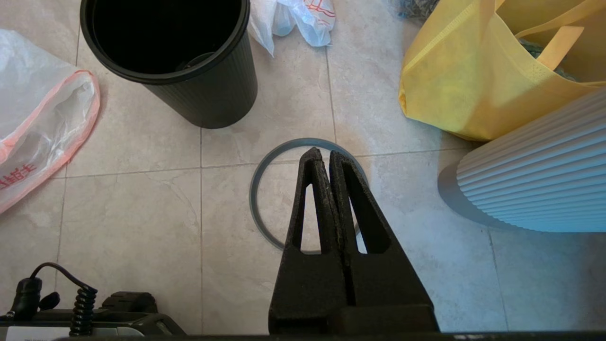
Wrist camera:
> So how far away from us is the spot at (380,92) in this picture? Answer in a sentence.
The depth is 70.8 centimeters.
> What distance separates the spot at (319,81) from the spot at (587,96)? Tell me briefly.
About 49.1 centimeters apart.
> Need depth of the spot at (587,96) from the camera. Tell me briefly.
Maybe 33.1 centimeters.
